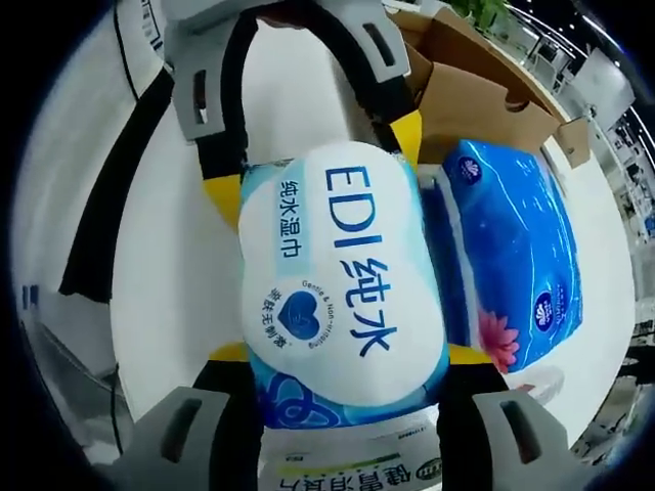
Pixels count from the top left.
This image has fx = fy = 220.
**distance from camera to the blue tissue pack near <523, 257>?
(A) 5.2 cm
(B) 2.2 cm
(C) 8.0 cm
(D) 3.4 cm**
(C)

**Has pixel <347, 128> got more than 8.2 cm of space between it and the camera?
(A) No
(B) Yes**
(B)

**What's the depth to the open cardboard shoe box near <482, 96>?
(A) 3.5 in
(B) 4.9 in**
(A)

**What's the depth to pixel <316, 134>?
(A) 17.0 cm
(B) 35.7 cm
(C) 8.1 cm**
(A)

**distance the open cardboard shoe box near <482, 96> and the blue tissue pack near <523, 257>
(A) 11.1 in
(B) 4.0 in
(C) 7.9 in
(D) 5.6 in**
(B)

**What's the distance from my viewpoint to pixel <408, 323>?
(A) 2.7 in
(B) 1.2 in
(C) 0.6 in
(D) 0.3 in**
(A)

